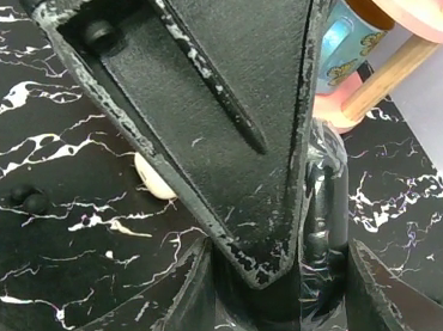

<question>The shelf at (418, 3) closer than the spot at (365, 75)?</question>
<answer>yes</answer>
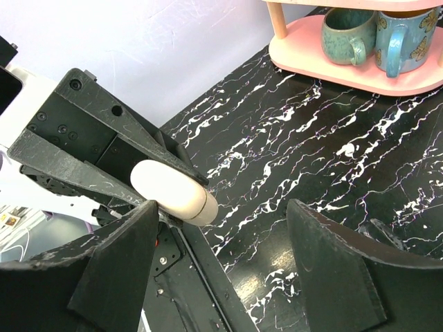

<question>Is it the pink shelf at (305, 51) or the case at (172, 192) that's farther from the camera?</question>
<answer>pink shelf</answer>
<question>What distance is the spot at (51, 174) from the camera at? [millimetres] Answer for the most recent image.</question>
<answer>176</answer>
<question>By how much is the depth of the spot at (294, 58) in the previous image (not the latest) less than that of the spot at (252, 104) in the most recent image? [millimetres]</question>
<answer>532</answer>
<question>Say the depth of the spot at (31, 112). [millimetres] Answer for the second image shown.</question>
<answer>190</answer>
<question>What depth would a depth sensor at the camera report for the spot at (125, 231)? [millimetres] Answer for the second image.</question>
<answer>99</answer>
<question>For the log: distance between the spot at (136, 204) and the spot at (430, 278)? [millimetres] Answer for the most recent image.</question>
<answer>155</answer>
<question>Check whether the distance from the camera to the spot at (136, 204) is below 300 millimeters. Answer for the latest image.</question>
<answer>yes</answer>
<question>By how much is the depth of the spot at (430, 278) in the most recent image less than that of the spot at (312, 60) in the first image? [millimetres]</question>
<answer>66</answer>
